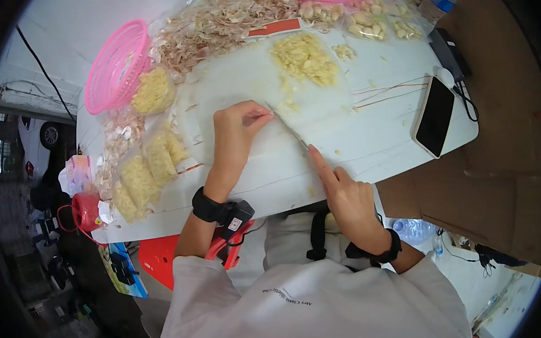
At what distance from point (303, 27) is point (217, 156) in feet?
0.984

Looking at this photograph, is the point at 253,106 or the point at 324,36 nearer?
the point at 253,106

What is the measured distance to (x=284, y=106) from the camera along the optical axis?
12.11 inches

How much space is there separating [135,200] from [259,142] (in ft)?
0.899

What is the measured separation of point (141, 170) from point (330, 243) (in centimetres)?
39.7

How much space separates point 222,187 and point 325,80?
0.243m

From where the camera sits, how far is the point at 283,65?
30.4cm

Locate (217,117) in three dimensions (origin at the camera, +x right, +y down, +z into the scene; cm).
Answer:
(-7.3, -7.0, 24.7)

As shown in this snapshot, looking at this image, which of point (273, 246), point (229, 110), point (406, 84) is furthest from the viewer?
point (273, 246)

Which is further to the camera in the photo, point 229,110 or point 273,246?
point 273,246

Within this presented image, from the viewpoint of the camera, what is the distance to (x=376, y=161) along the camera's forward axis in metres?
0.291

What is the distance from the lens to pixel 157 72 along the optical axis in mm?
291

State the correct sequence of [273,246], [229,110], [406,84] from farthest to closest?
[273,246], [406,84], [229,110]

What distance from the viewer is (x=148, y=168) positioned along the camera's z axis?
316mm

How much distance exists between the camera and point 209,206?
275 mm

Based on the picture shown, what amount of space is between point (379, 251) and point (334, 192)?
0.425 ft

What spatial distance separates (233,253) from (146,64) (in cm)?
89.0

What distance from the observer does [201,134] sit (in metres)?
0.328

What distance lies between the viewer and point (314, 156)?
10.41 inches

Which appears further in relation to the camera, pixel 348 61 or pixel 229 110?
pixel 348 61

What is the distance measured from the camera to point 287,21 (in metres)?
0.293

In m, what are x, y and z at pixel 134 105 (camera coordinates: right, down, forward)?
(-0.273, -0.126, 0.297)

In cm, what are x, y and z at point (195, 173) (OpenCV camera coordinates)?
(-13.9, 0.9, 33.7)
